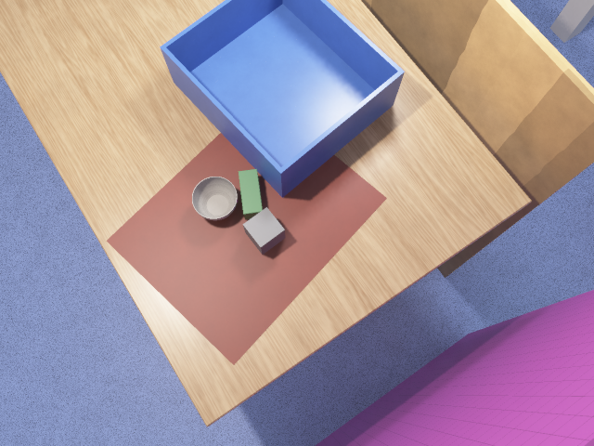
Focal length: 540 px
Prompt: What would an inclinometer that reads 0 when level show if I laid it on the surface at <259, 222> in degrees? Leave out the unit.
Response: 0

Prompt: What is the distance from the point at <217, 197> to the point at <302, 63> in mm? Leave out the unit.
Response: 337

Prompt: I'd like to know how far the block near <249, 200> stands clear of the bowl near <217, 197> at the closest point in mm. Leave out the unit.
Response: 7

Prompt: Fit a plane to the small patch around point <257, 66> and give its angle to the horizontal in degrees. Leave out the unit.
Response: 0

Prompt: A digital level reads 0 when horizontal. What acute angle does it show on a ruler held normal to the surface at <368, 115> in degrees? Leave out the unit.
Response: 0

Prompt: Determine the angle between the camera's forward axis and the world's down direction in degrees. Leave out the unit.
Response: 18

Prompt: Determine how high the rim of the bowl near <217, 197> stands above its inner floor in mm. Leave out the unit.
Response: 41

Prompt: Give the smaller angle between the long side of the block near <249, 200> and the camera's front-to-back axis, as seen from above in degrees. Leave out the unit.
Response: 9

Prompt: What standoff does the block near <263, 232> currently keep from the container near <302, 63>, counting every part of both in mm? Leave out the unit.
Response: 46

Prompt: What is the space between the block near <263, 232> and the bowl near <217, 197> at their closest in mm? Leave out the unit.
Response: 36

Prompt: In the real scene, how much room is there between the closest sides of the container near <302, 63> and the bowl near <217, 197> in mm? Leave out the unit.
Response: 61

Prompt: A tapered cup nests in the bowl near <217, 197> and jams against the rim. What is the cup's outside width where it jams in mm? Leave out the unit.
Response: 81

